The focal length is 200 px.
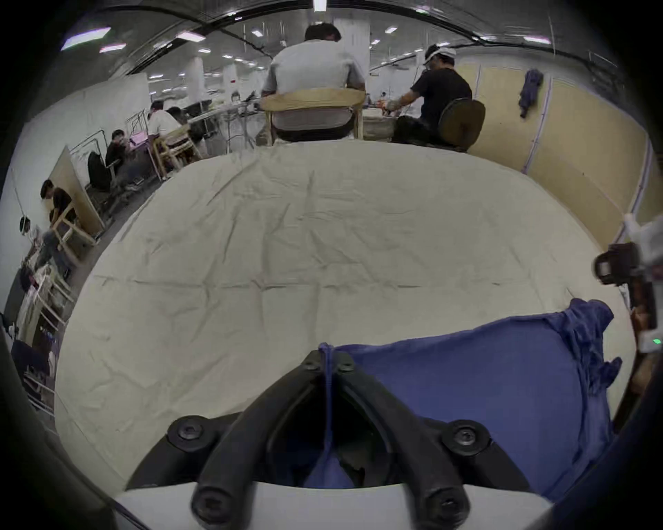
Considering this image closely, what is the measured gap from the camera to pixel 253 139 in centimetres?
134.8

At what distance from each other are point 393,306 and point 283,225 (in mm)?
218

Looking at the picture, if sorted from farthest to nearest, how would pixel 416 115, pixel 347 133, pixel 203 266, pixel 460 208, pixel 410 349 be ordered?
pixel 416 115 > pixel 347 133 > pixel 460 208 > pixel 203 266 > pixel 410 349

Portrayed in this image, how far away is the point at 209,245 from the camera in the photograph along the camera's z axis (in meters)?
0.29

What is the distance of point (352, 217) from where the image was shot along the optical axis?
0.33m

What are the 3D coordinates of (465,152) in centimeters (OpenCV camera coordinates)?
(102.8, -87.2, 110.8)

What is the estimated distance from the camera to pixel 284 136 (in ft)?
2.84

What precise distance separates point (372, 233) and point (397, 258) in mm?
61

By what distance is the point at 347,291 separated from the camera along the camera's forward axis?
0.771 ft

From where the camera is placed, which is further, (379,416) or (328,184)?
(328,184)

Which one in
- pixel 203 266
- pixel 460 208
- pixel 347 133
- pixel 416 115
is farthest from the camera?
pixel 416 115

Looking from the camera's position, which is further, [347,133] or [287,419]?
[347,133]

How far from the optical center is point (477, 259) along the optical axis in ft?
0.86

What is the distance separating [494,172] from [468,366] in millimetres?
862

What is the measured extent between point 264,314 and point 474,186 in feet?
2.06

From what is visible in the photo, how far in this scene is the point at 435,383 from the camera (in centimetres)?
14.5

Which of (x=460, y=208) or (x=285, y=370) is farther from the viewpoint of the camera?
(x=460, y=208)

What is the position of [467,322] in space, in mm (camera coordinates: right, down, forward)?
(166, 70, 198)

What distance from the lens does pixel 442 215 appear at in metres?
0.34

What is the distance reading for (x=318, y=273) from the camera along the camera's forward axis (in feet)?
0.83

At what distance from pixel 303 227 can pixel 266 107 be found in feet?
2.79

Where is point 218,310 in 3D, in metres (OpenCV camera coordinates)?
(-0.143, 0.056, 0.218)

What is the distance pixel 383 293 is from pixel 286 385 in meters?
0.18
